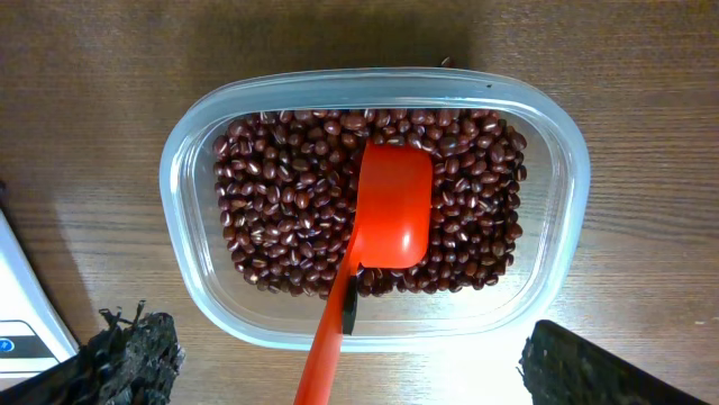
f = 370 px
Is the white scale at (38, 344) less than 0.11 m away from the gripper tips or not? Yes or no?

No.

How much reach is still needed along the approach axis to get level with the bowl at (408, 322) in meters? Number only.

0.062

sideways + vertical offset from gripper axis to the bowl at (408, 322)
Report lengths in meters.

right: 0.024; down: 0.053

